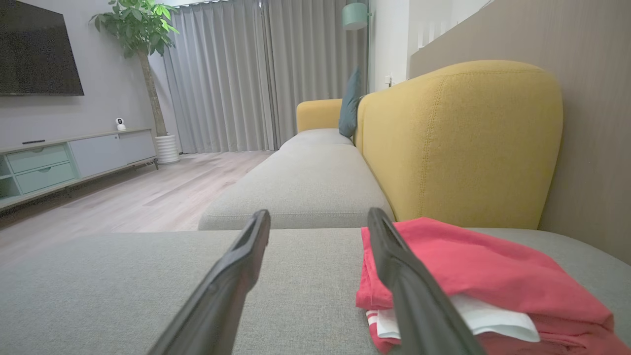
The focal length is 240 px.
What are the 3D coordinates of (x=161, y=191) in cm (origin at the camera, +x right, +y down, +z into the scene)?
(-131.0, -4.9, 204.9)

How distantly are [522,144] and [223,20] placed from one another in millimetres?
4035

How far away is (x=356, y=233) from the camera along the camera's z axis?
44.5 cm

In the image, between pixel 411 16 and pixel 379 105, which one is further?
pixel 411 16

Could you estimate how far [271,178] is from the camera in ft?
2.825

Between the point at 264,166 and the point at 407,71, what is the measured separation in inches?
49.61

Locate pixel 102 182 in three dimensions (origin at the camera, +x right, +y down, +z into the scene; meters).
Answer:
(-2.219, -0.157, 2.461)

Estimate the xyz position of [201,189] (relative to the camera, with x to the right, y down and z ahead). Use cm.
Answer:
(-96.4, -6.5, 203.9)

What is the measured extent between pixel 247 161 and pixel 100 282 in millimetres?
2818

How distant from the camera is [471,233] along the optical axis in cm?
27.5

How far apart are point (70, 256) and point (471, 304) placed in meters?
0.632

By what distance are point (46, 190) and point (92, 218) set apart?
59.5 cm

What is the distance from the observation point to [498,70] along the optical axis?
0.471 meters

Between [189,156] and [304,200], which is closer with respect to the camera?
[304,200]

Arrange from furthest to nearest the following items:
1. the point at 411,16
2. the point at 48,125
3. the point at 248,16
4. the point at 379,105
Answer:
the point at 248,16
the point at 48,125
the point at 411,16
the point at 379,105

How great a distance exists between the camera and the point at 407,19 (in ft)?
5.083

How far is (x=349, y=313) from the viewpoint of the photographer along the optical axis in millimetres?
261

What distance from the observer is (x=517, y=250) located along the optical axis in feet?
0.838

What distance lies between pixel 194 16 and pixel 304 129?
234.9 centimetres

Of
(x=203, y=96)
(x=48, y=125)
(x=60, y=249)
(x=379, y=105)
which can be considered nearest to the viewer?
(x=60, y=249)

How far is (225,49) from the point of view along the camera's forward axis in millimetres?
3414

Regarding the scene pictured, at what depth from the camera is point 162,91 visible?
345.7 cm

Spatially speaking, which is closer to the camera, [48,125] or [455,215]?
[455,215]
